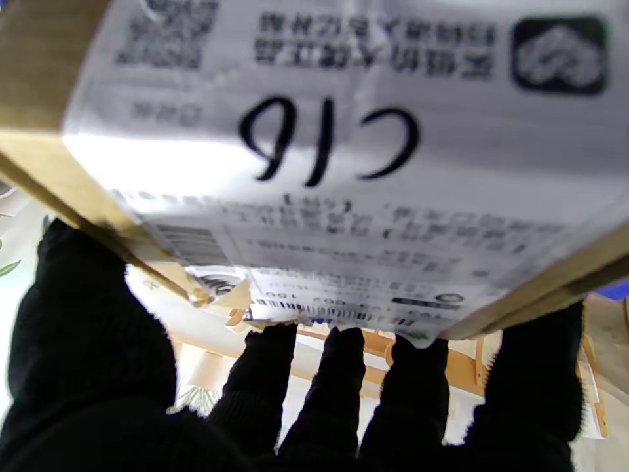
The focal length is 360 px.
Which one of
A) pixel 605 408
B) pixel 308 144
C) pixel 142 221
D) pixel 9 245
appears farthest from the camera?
pixel 605 408

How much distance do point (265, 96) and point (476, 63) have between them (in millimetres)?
24

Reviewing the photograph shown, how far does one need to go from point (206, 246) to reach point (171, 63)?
3.3 cm

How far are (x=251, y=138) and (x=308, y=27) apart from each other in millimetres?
15

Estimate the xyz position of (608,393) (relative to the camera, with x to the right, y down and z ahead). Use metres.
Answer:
(0.459, 0.246, 0.557)

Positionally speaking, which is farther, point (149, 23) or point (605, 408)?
point (605, 408)

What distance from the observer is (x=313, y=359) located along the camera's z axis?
52.4 centimetres

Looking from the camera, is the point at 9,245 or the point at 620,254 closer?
the point at 620,254

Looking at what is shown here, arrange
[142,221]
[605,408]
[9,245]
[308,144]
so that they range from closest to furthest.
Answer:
[308,144]
[142,221]
[9,245]
[605,408]

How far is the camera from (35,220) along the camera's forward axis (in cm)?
51.0

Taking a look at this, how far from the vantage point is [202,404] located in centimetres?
47.3

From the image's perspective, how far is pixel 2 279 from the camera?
45.8 cm

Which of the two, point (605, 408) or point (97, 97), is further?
point (605, 408)

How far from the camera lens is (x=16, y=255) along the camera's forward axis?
0.48 m

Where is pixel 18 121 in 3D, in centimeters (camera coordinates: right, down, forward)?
(-3.7, -1.4, 4.4)

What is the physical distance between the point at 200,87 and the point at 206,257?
3.8 cm

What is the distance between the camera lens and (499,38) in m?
0.04

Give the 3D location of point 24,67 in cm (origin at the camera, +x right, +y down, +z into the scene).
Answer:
(-3.7, -2.1, 4.5)

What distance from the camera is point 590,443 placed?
0.53 m

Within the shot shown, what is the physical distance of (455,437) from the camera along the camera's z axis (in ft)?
1.64

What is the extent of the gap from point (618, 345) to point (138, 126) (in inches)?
31.01

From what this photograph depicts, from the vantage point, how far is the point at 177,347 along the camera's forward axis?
49.9 cm
